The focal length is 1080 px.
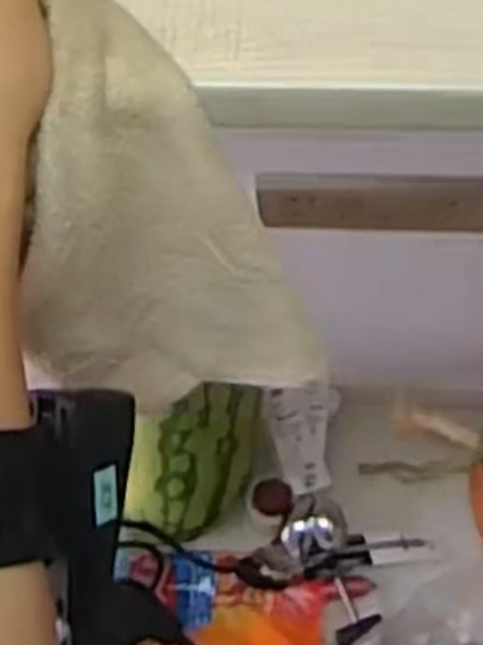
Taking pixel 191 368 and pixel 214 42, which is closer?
pixel 214 42

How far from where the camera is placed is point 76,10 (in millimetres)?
324

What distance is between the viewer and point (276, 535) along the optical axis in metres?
1.006

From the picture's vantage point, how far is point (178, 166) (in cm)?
34.3

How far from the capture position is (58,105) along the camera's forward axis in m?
0.318

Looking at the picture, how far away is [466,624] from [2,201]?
730 mm

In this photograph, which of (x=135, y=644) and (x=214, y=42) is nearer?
(x=214, y=42)

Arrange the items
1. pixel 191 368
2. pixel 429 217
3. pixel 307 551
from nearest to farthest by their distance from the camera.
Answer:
pixel 191 368 → pixel 429 217 → pixel 307 551

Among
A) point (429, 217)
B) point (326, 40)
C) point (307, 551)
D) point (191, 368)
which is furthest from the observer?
point (307, 551)

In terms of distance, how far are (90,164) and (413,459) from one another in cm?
77.4

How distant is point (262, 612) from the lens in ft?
3.172

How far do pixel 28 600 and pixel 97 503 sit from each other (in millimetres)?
52

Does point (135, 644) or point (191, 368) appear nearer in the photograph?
point (191, 368)

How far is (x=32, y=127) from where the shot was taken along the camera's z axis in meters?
0.315

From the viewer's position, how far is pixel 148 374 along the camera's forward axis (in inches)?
16.23

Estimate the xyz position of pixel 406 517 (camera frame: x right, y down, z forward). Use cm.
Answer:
(15.9, 18.6, 106.5)

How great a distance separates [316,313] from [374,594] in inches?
10.09

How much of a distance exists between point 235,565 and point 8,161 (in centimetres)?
73.2

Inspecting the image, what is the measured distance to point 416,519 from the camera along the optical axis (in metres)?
1.057

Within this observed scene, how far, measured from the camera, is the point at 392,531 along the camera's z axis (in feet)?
3.383

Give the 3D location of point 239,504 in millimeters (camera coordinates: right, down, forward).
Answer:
(-2, 166, 1014)

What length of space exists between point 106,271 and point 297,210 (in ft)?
1.702

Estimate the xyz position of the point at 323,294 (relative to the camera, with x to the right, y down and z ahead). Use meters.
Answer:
(0.076, -0.027, 1.016)
